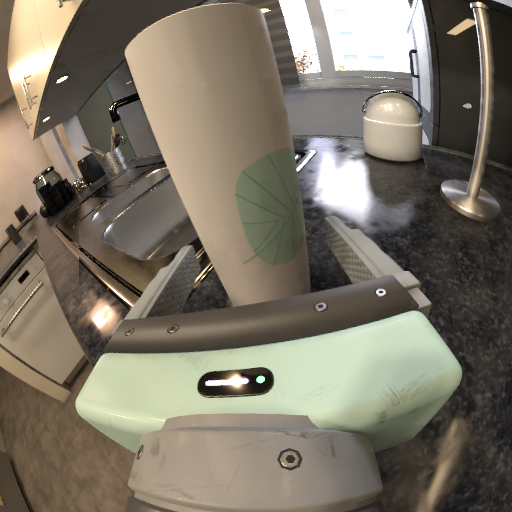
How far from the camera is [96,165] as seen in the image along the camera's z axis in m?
1.130

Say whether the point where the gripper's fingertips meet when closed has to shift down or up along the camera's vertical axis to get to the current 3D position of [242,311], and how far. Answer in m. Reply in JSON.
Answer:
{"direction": "down", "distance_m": 0.028}

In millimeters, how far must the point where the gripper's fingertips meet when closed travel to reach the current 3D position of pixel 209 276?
110

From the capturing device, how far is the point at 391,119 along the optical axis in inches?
13.51

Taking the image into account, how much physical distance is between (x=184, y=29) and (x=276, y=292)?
0.158 meters

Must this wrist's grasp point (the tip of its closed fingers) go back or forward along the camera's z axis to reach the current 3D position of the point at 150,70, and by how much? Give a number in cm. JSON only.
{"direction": "back", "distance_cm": 12.1}

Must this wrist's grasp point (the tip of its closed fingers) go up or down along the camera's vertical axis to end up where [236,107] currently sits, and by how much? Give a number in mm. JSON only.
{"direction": "up", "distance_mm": 51}

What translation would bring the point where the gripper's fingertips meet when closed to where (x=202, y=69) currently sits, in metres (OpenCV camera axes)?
(-0.024, -0.062, -0.121)

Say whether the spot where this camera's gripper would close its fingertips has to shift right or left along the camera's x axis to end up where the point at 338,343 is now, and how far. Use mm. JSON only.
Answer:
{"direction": "right", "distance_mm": 18}

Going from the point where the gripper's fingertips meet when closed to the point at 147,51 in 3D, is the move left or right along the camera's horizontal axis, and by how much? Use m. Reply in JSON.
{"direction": "left", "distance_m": 0.047}

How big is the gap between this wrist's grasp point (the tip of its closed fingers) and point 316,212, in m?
0.167

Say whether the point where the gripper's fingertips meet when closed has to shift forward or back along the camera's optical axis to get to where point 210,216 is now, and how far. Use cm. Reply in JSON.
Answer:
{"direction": "back", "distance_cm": 7.0}

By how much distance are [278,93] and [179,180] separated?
0.217 ft

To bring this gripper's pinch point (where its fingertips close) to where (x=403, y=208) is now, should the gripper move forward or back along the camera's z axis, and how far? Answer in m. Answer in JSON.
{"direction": "forward", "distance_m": 0.096}

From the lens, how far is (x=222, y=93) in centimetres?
7.3

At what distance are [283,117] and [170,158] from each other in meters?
0.059

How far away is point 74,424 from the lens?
84.0 centimetres

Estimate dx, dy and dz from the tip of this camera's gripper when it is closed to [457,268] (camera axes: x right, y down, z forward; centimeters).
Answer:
(22.8, 2.4, 0.0)

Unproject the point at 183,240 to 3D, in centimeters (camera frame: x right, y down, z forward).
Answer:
(-21.3, -4.5, 63.8)

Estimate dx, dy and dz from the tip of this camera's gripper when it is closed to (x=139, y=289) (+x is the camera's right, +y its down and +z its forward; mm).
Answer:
(-163, 56, 95)
